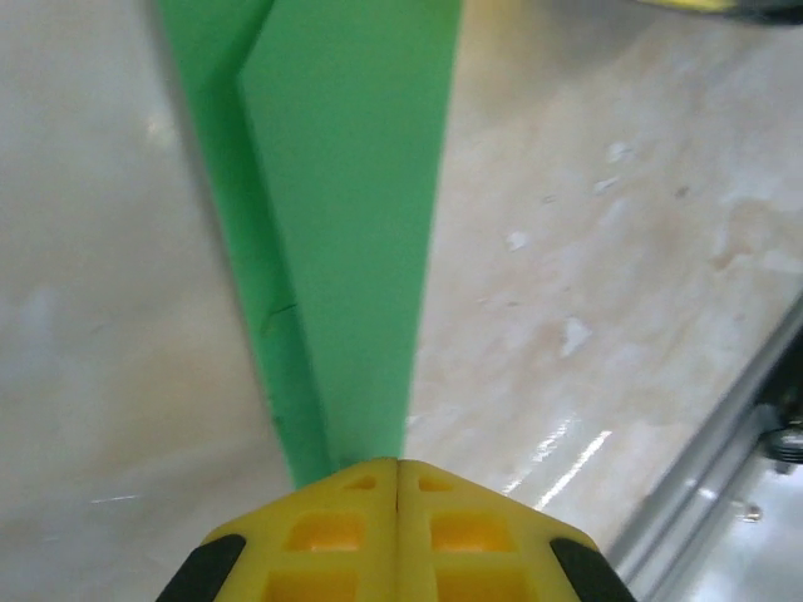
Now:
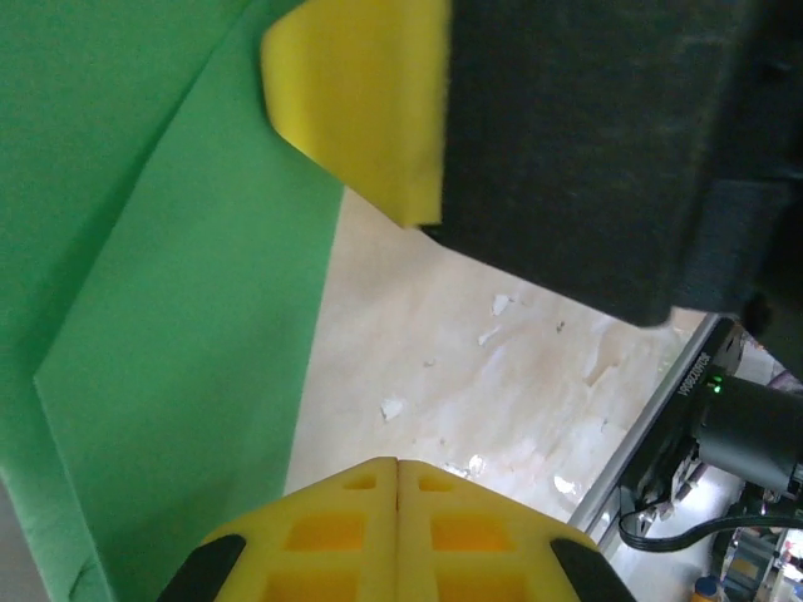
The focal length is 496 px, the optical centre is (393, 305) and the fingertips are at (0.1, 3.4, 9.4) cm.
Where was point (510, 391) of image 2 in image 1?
[632, 252]
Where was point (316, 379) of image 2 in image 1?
[447, 193]
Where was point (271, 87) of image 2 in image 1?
out of view
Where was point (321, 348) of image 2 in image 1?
[451, 164]
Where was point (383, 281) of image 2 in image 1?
[504, 102]
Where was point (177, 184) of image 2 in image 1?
out of view
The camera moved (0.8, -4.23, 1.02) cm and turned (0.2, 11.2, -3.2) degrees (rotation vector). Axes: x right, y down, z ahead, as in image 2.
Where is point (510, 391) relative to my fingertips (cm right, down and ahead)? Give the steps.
Same point in image 1: (632, 252)
Lens distortion: small
With the camera's turn undone = (632, 252) rotated by (-0.2, -11.2, 3.2) degrees = (524, 267)
Disparity in y = 267 - 391 = -124 px
Pixels from centre = 267 - 305 = -38 px
Depth = (focal length × move down - pixels from centre × move ahead) / disparity = (496 × (-4.23) - (-38) × 1.02) / (-124) = (-2098.08 - (-38.76)) / (-124) = -2059.32 / (-124) = 16.6 cm
Right of the camera = (x - centre x) × depth / focal length = (510 - 393) × 16.6 / 496 = 3.9 cm
Down from the camera = (y - centre y) × depth / focal length = (391 - 305) × 16.6 / 496 = 2.9 cm
Offset = (right, down, depth) - fingertips = (3.9, 2.9, 16.6) - (0.1, 3.4, 9.4) = (3.8, -0.5, 7.2) cm
Is that point where the fingertips would close? no
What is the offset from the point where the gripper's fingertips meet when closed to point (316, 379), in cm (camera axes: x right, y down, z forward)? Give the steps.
Same point in image 1: (447, 193)
Lens distortion: small
With the camera's turn undone = (447, 193) rotated by (-0.2, -11.2, 3.2) degrees = (356, 196)
Disparity in y = 196 - 379 = -183 px
Pixels from centre = 196 - 305 = -109 px
Depth = (focal length × move down - pixels from centre × move ahead) / disparity = (496 × (-4.23) - (-109) × 1.02) / (-183) = (-2098.08 - (-111.18)) / (-183) = -1986.9 / (-183) = 10.9 cm
Right of the camera = (x - centre x) × depth / focal length = (316 - 393) × 10.9 / 496 = -1.7 cm
Down from the camera = (y - centre y) × depth / focal length = (379 - 305) × 10.9 / 496 = 1.6 cm
Offset = (right, down, depth) - fingertips = (-1.7, 1.6, 10.9) - (0.1, 3.4, 9.4) = (-1.8, -1.8, 1.5) cm
Is that point where the fingertips would close? no
